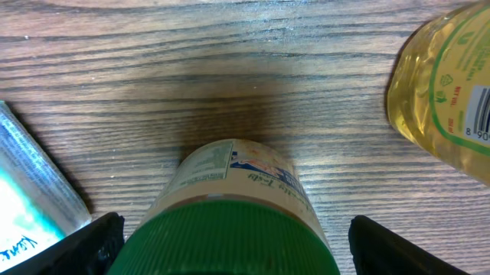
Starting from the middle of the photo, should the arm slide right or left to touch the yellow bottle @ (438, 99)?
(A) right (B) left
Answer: (A)
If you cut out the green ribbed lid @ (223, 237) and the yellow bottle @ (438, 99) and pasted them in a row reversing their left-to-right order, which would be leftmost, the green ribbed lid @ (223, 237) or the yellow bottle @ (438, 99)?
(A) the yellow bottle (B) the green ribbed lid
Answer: (A)
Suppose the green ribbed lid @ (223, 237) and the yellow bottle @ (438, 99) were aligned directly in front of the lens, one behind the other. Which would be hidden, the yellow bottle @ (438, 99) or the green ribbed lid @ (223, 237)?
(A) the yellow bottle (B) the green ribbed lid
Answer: (A)
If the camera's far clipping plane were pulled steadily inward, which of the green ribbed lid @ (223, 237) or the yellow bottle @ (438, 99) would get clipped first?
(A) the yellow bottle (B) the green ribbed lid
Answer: (A)
